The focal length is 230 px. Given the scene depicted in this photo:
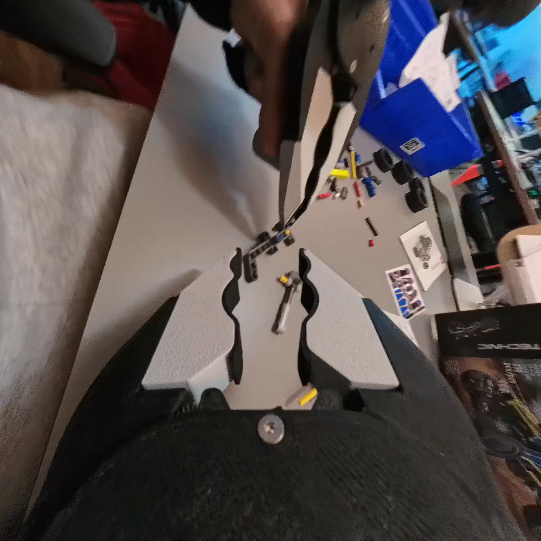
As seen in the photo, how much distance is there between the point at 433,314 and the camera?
389 millimetres

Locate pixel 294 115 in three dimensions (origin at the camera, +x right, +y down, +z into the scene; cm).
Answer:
(1.5, -9.9, 14.5)

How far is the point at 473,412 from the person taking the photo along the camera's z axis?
306 millimetres

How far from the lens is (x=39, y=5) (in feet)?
0.614

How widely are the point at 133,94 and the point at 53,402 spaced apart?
0.926m

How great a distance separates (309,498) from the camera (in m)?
0.041

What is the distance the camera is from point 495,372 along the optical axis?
29.9cm

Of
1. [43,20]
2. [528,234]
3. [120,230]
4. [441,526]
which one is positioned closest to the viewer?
[441,526]

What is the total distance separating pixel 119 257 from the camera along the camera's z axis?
149mm

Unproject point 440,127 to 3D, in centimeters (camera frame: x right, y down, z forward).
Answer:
(31.1, -26.2, 41.6)

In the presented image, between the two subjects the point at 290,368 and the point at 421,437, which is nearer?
the point at 421,437

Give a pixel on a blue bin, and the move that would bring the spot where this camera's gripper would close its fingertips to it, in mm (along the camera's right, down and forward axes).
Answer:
(416, 128), offset (270, -249, 269)

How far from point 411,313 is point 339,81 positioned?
0.321m

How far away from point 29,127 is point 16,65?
28.29 inches

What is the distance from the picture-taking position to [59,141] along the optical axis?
0.198 metres

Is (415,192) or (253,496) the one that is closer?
(253,496)

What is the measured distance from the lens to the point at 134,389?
6.1cm

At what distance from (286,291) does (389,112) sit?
38.7 cm
